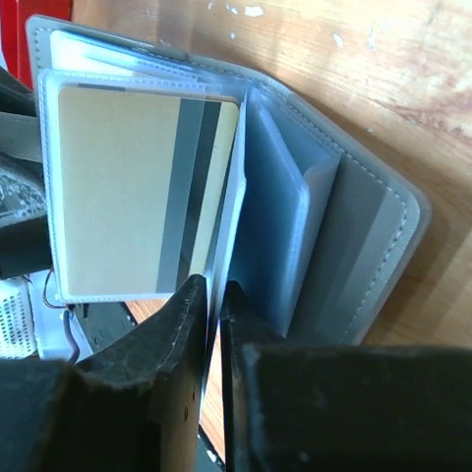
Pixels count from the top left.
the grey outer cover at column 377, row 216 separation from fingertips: 6.8 cm.
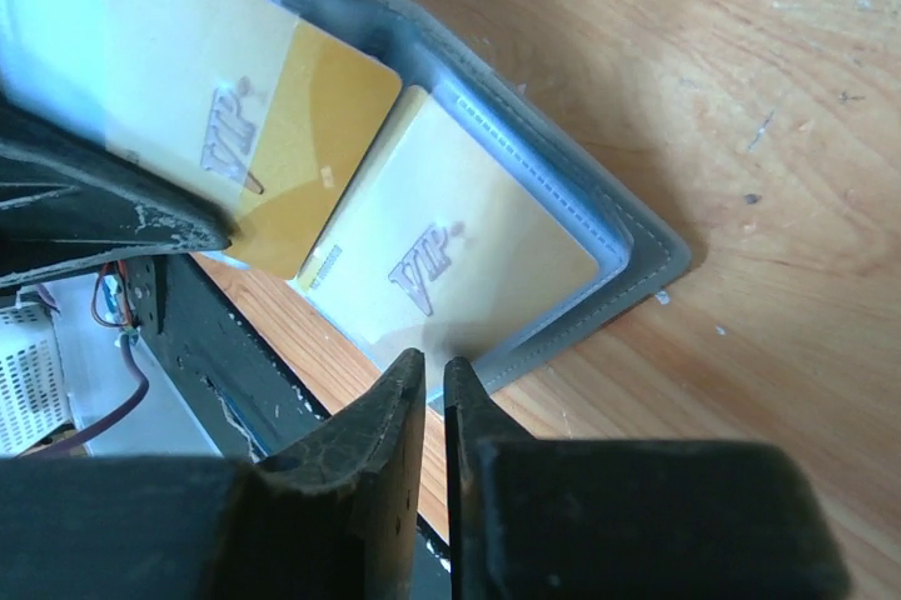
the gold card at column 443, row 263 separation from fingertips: 3.2 cm.
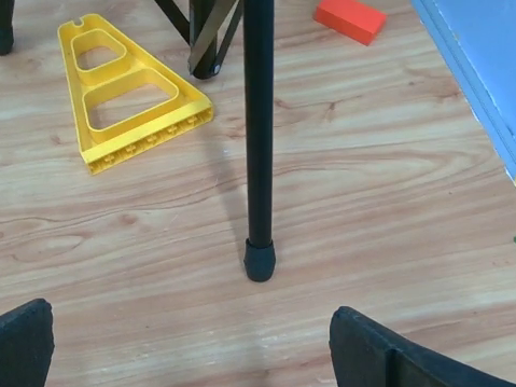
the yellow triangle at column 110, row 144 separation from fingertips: 18.9 cm.
